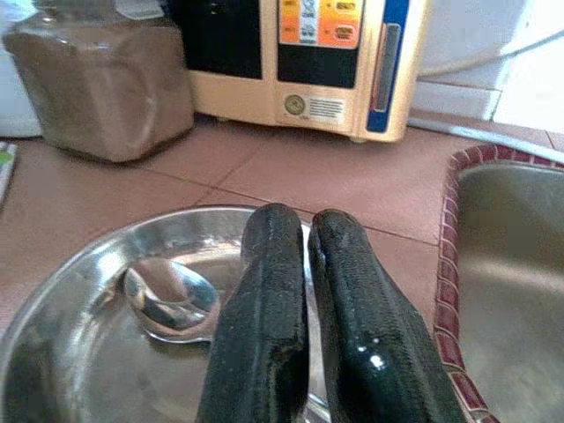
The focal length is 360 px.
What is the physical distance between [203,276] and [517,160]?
1.118 ft

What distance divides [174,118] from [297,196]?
0.146m

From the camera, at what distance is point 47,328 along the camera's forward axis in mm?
159

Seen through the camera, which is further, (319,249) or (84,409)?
(84,409)

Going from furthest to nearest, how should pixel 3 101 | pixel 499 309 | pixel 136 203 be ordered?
pixel 499 309, pixel 3 101, pixel 136 203

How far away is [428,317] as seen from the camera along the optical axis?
204 millimetres

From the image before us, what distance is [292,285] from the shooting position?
0.222 ft

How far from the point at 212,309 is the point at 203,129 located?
9.74 inches

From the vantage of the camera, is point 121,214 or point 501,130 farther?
point 501,130

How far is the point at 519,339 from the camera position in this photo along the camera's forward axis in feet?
1.206

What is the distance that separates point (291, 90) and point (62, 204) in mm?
216

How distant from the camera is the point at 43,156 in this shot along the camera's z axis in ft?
1.102

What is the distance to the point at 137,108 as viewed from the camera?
0.984 ft

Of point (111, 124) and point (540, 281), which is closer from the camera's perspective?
point (111, 124)

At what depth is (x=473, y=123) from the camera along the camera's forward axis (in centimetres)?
42.4

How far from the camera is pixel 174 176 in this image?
1.030 feet

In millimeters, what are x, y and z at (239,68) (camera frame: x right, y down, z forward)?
(-43, -134, 334)

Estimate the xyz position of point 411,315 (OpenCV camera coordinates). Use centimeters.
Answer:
(2.3, 1.9, 6.3)

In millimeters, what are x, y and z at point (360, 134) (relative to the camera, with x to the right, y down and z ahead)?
(71, -70, 331)

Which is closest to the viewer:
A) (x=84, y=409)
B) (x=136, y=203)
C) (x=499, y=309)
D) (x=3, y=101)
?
(x=84, y=409)

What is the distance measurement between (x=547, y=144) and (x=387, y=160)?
0.193 m

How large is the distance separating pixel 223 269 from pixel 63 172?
0.649ft

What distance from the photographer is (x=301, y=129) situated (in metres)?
0.392
